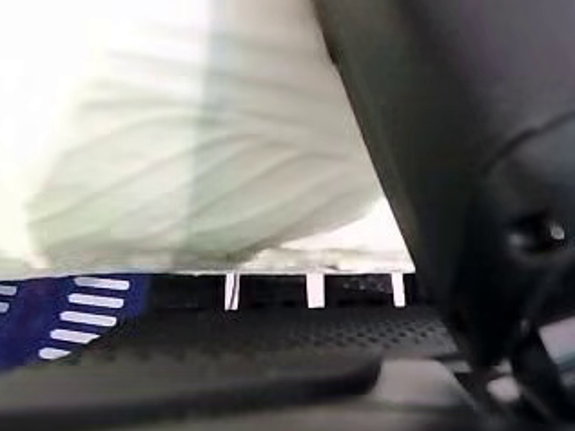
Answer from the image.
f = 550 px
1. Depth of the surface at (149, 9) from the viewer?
9.9 centimetres
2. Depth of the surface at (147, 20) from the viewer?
9.9 centimetres
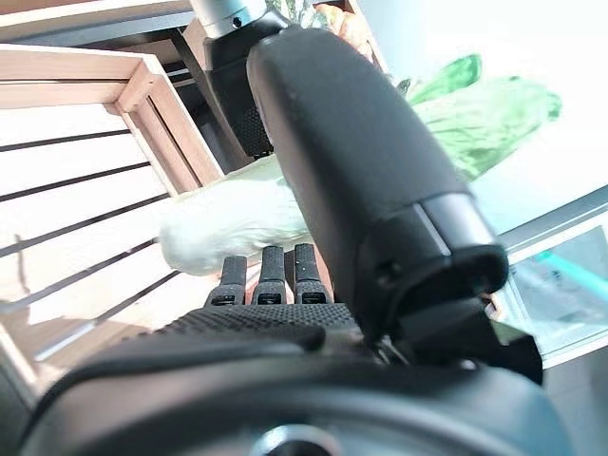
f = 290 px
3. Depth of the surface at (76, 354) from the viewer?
40.5 centimetres
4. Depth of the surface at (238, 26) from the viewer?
21.5 centimetres
